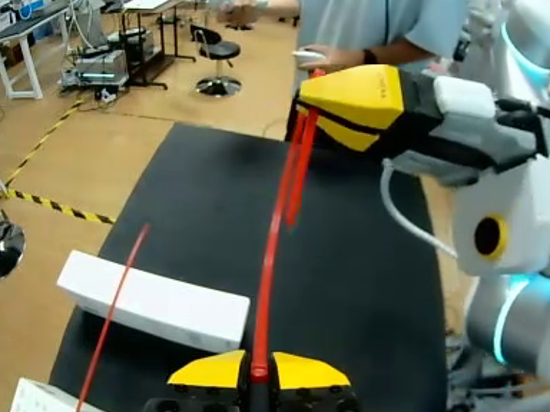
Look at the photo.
**Question:** Camera-to-black table at 212,198 range? Write 'n/a' for anything that's not in the picture.
**Answer:** Its depth is about 62.2 cm.

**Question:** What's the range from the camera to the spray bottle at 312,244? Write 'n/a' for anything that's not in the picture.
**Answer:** n/a

**Question:** How do pixel 337,188 and pixel 29,301 compare, which is closer to the camera?
**Answer:** Pixel 337,188 sits closer.

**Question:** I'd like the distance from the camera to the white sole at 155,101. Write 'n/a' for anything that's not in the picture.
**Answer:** n/a

